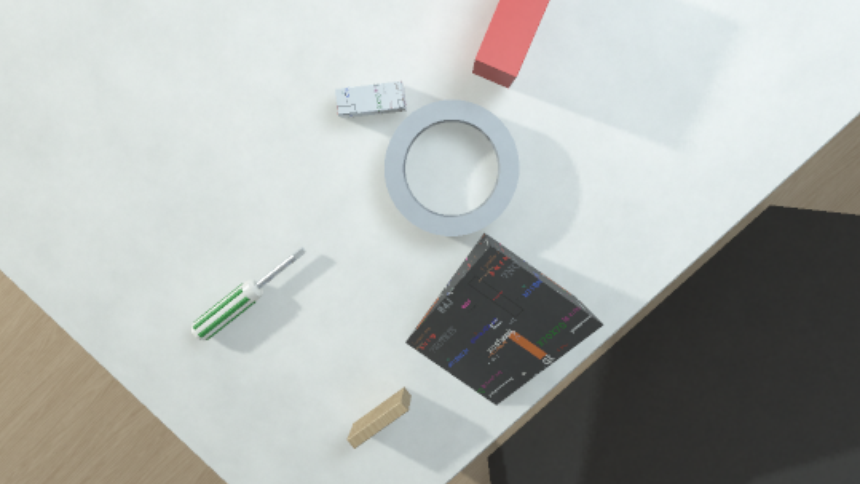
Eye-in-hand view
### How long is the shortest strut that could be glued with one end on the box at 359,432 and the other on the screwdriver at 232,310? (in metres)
Roughly 0.135 m.

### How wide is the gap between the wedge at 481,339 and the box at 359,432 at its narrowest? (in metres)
Roughly 0.033 m.

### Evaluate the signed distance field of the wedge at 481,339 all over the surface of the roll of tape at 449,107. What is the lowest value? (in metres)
Roughly 0.006 m.

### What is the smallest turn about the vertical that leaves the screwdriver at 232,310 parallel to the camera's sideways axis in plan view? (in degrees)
Roughly 38°.

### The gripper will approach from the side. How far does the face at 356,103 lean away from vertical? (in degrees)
Roughly 90°.

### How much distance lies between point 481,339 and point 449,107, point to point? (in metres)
Roughly 0.183 m.

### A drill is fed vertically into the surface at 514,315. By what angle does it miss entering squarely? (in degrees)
Roughly 36°.

